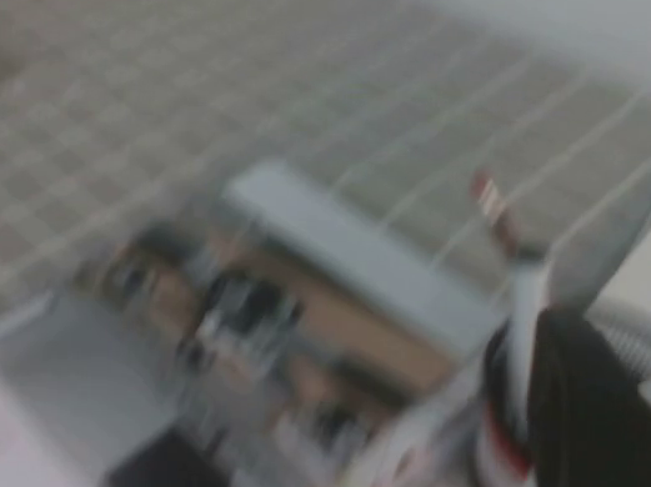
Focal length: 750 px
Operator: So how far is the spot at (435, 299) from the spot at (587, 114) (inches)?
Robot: Taking depth into account, the spot at (435, 299) and the spot at (587, 114) are 9.4 in apart.
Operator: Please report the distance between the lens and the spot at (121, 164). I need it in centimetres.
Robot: The distance between the lens and the spot at (121, 164) is 56.2 cm.
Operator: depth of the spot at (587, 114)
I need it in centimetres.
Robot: Relative to the camera, the spot at (587, 114) sits at a depth of 59.0 cm.
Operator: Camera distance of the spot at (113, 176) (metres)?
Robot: The camera is separated from the spot at (113, 176) by 0.552 m.
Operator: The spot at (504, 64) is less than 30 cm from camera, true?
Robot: No
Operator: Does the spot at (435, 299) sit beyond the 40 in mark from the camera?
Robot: No
